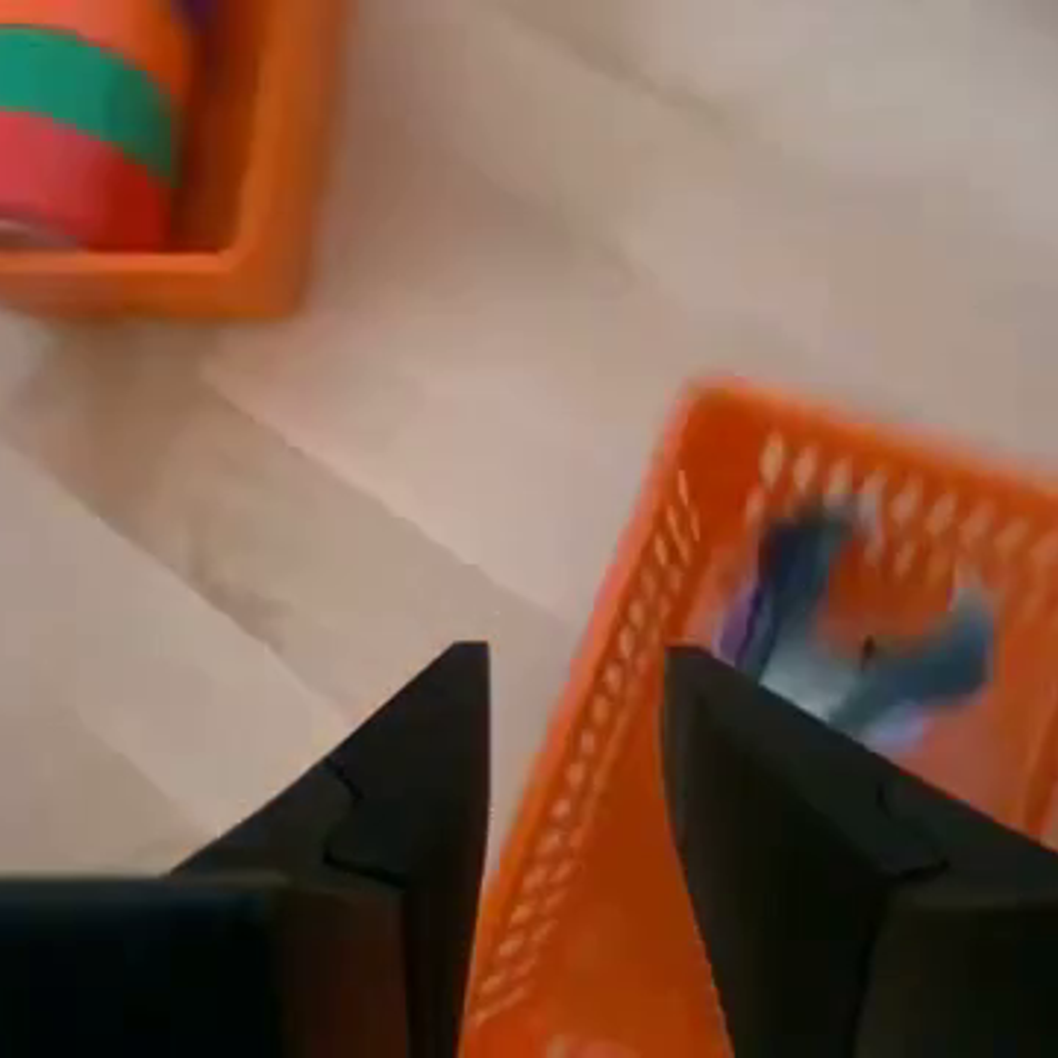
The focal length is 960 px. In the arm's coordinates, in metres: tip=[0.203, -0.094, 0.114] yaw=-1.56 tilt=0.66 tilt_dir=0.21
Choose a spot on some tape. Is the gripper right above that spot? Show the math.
Tape: at (19, 186)
Going straight down, the gripper lands at: (623, 749)
Offset right in the picture ~ -0.136 m
Offset up in the picture ~ 0.127 m
Picture right, in the arm's axes = (cos(yaw), sin(yaw)) = (cos(-1.56), sin(-1.56)) = (0.011, -1.000)
Picture up, in the arm's axes = (-sin(yaw), cos(yaw)) = (1.000, 0.011)
Move = offset right * picture right + offset up * picture up = -0.136 * (0.011, -1.000) + 0.127 * (1.000, 0.011) = (0.126, 0.137) m
Goal = tip + move = (0.203, -0.094) + (0.126, 0.137) = (0.329, 0.043) m
Length of the move = sqrt(0.126**2 + 0.137**2) = 0.186 m
Lined up (within 0.02 m)? 0.186 >= 0.02, so no
